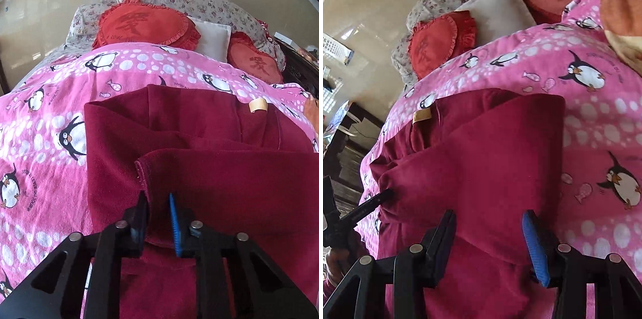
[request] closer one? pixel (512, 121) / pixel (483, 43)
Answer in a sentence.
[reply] The closer one is pixel (512, 121).
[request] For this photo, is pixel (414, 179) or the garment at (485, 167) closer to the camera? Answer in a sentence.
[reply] The garment at (485, 167) is closer to the camera.
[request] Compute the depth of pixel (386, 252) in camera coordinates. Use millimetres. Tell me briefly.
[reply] About 291 millimetres.
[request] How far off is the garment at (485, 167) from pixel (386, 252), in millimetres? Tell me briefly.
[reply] 298 millimetres or so.
